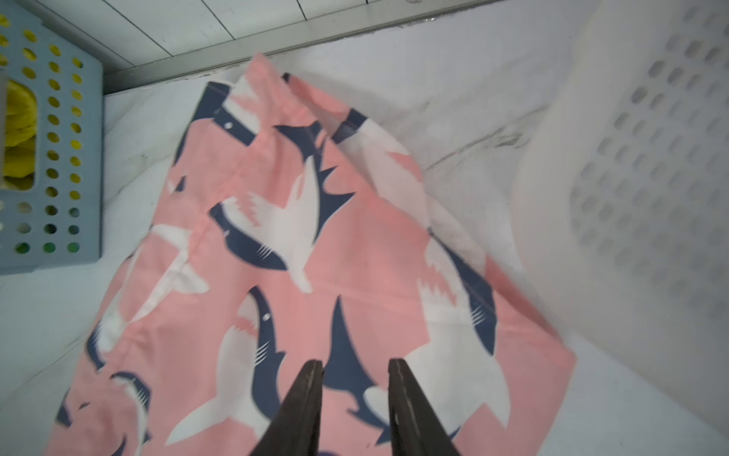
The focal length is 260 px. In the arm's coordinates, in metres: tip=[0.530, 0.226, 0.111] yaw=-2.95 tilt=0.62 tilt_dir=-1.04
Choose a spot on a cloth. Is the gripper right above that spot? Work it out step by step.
Cloth: pixel (294, 260)
Going straight down, the gripper lands at: (386, 324)
Error right in the picture ≈ -0.065 m
Error up in the picture ≈ 0.038 m
Picture right, in the arm's axes = (cos(yaw), sin(yaw)) = (cos(-2.95), sin(-2.95)) = (-0.982, -0.190)
Picture up, in the arm's axes = (-sin(yaw), cos(yaw)) = (0.190, -0.982)
Move = error right * picture right + error up * picture up = -0.065 * (-0.982, -0.190) + 0.038 * (0.190, -0.982) = (0.071, -0.025) m
Goal = tip + move = (0.530, 0.226) + (0.071, -0.025) = (0.601, 0.201) m
Length of the move = sqrt(0.071^2 + (-0.025)^2) = 0.075 m
Lined up (within 0.02 m)? 0.075 >= 0.02, so no
